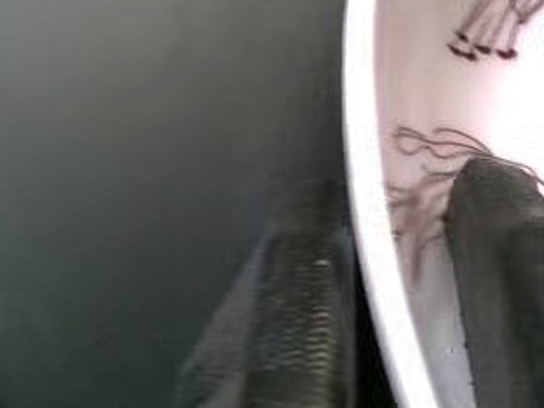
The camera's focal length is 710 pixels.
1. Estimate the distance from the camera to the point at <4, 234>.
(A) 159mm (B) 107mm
(B) 107mm
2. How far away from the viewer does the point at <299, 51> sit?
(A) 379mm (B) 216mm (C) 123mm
(C) 123mm
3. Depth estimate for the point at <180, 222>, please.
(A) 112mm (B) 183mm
(A) 112mm
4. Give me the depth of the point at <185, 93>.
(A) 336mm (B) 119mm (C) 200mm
(B) 119mm
